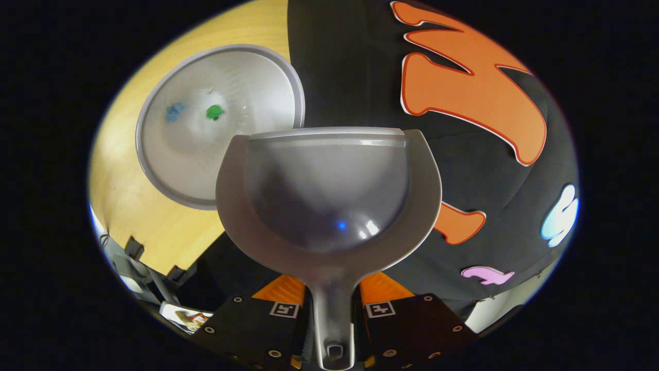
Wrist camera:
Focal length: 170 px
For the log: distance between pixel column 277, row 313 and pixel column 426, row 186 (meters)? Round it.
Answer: 0.15
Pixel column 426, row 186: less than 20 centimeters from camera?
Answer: yes
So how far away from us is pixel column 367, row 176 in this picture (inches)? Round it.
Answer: 6
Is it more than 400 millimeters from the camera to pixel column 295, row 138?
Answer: no
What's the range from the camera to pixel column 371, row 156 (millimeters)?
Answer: 154
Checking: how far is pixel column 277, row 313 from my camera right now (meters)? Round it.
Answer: 0.06
